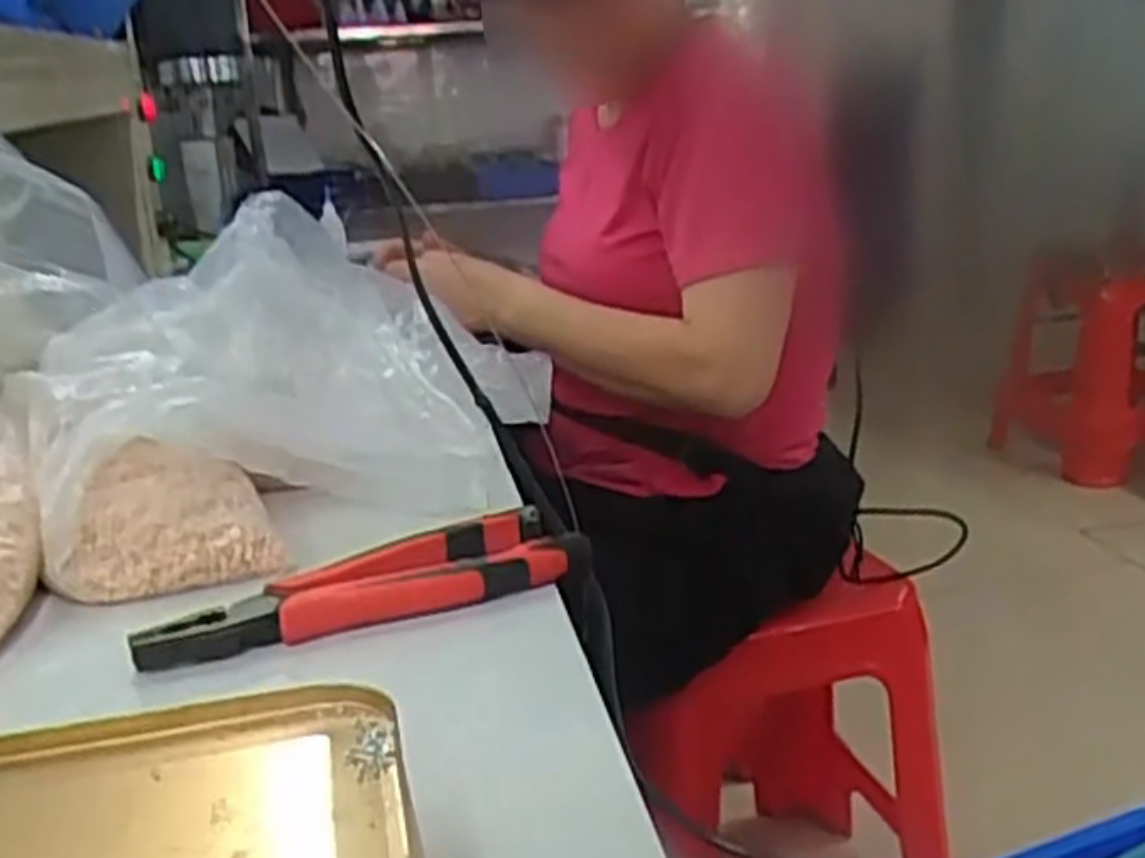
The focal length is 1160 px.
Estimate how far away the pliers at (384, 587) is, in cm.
52.1
